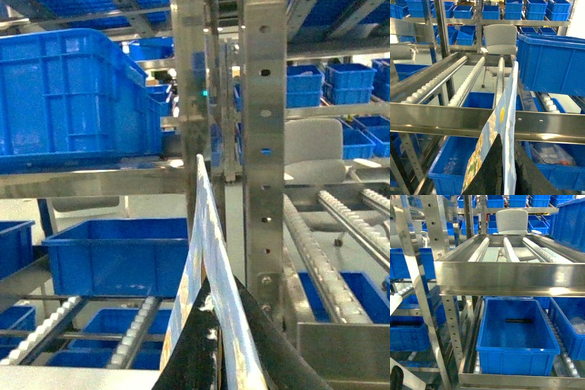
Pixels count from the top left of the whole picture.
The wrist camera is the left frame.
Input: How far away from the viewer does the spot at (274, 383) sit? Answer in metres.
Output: I'd estimate 0.063 metres.
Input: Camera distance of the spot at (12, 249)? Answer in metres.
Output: I'd say 1.249 metres.
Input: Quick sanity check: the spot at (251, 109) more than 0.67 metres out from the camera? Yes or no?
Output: no
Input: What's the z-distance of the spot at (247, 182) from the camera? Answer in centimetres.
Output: About 50.0 centimetres.
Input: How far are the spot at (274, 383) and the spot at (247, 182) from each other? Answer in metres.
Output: I'd say 0.444 metres.
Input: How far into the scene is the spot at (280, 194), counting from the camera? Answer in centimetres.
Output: 50.3 centimetres, roughly.
